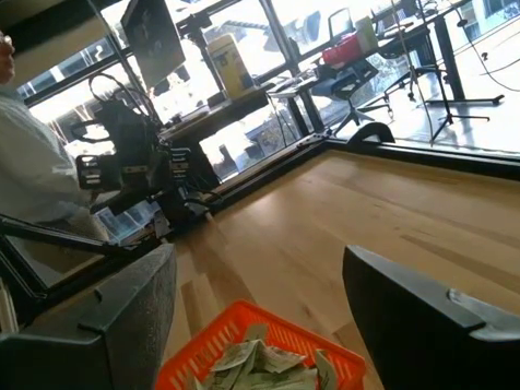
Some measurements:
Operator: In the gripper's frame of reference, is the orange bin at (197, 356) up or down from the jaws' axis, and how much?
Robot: Down 7.4 inches
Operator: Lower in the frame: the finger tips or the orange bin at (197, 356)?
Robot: The orange bin at (197, 356)
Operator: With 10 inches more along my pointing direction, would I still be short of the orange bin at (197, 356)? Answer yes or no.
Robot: No
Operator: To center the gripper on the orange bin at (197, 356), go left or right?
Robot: Left
